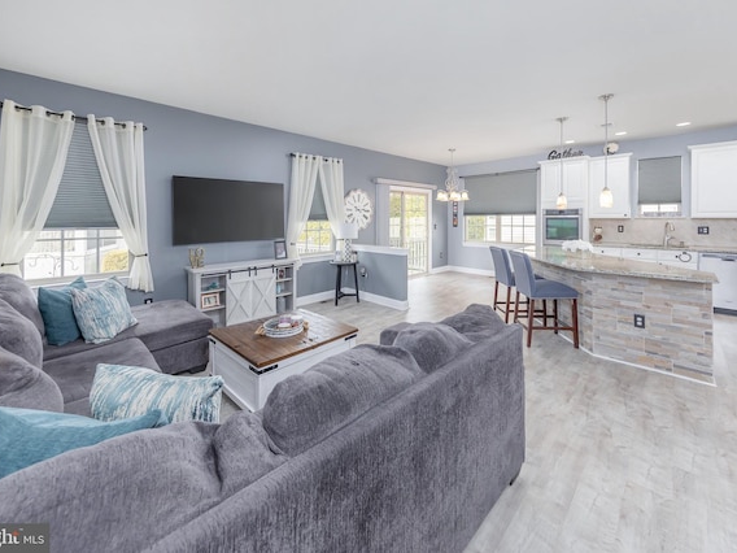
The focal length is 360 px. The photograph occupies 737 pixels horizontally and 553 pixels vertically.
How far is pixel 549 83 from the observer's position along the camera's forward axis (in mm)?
3538

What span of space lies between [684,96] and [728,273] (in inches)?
101

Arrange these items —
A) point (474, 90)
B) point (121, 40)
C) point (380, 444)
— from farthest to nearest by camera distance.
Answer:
point (474, 90) → point (121, 40) → point (380, 444)

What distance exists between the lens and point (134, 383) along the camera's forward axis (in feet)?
3.80

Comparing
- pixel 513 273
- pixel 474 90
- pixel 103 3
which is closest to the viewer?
pixel 103 3

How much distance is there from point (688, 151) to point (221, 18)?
22.0 ft

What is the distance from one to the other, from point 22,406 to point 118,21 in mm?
2628

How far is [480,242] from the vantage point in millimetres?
8450

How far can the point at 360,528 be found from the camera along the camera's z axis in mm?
943

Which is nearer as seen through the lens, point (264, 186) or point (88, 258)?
point (88, 258)

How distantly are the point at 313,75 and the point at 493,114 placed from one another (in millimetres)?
2449

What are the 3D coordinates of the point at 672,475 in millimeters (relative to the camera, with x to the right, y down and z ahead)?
(1620, 1059, 1872)

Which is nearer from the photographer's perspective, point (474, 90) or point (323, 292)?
point (474, 90)

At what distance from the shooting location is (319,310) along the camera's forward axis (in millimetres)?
5554

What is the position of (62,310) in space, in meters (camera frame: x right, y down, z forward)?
(-2.17, 0.24, 2.59)

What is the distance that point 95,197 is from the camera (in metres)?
3.83

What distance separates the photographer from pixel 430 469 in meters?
1.20

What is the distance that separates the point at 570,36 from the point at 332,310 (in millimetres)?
4227

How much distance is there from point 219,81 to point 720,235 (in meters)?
7.13

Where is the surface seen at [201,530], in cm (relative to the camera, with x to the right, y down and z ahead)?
(-29, 44, 63)

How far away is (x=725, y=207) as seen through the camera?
4997 mm

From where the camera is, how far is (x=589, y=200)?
20.4ft

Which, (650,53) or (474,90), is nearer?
(650,53)
